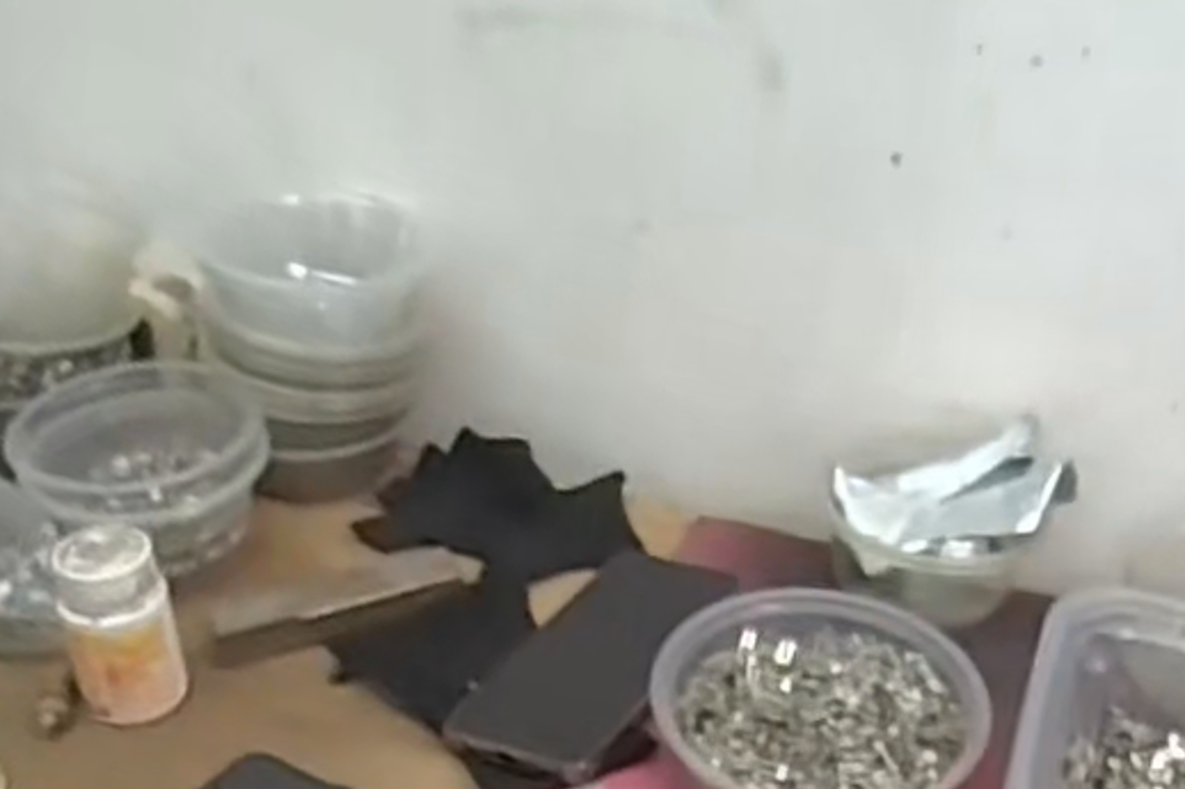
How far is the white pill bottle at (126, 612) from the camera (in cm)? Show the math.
Opposite edges: (96, 524), (140, 725)
Real size ≈ 9.1 cm
Apparent size = √((140 − 96)² + (725 − 524)²) = 206 px
Focal length ≈ 1390 px
Depth = focal length × real size / apparent size = 1390 × 9.1 / 206 = 61.4 cm
